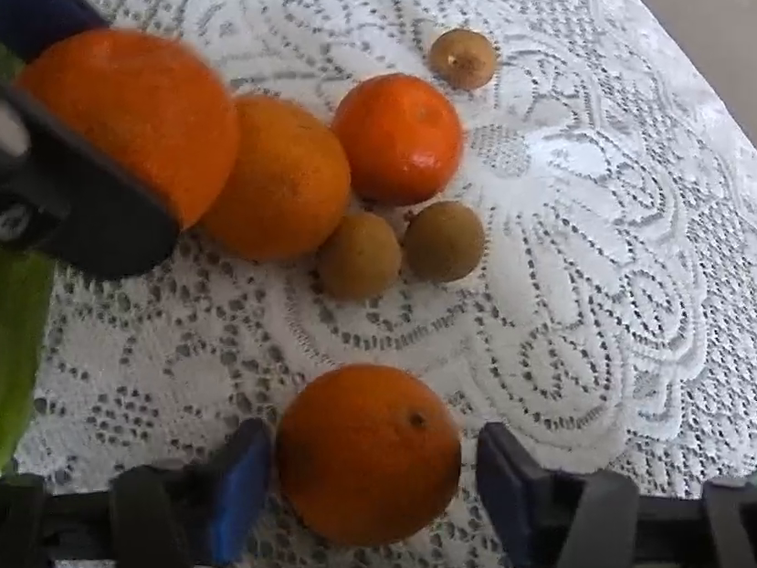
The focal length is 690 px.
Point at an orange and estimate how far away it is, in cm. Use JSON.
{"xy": [367, 449], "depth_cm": 13.4}
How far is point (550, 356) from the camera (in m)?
0.234
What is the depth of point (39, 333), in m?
0.132
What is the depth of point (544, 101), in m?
0.316
